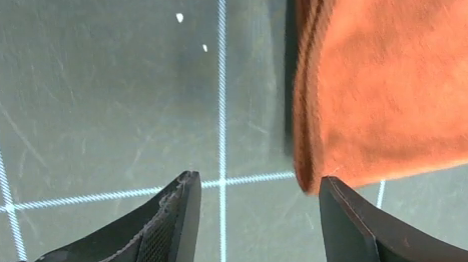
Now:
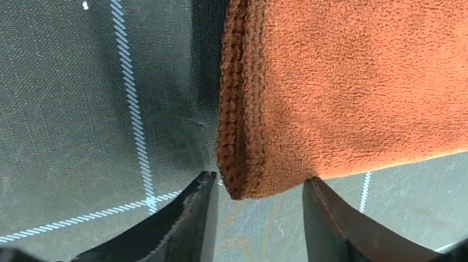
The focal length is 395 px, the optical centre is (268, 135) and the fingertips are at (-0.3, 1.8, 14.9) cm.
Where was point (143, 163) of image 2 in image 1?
[222, 154]
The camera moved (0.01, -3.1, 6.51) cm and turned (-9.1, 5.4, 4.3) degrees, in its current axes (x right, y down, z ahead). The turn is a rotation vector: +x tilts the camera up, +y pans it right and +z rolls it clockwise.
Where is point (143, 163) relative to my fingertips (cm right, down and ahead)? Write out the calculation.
In image 1: (222, 154)
Lens distortion: small
Without the rotation = (222, 154) rotated by (9.1, -5.4, -4.3) degrees = (183, 96)
Parallax in y = 96 - 163 = -67 px
Pixels from centre = 96 - 135 = -39 px
Depth = (focal length * move down - pixels from centre * move ahead) / parallax = (395 * (-3.1) - (-39) * 6.51) / (-67) = (-1224.5 - (-253.89)) / (-67) = -970.61 / (-67) = 14.5 cm
Right of the camera = (x - centre x) * depth / focal length = (143 - 268) * 14.5 / 395 = -4.6 cm
Down from the camera = (y - centre y) * depth / focal length = (163 - 135) * 14.5 / 395 = 1.0 cm
Offset = (right, down, depth) - fingertips = (-4.6, 1.0, 14.5) - (-0.3, 1.8, 14.9) = (-4.3, -0.8, -0.4) cm
Between the fingers? maybe
